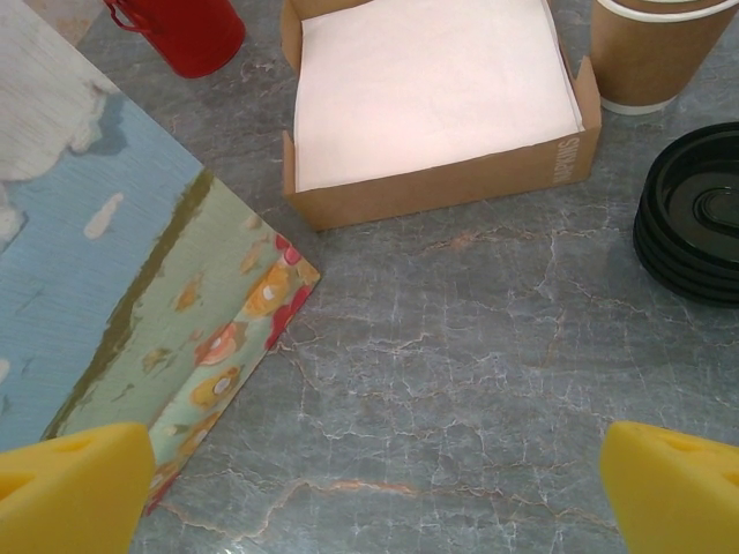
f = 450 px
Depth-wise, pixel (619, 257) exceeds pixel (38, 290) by 11.3 cm.
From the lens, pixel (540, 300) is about 29.3 cm away.
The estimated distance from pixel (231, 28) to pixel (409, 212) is 29.0 cm.
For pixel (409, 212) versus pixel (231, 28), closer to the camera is pixel (409, 212).
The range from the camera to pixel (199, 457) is 31.7 cm.
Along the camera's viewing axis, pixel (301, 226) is 36.4 cm out.
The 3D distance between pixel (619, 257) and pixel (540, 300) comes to 5.7 cm.
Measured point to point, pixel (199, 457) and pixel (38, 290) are 18.8 cm apart.
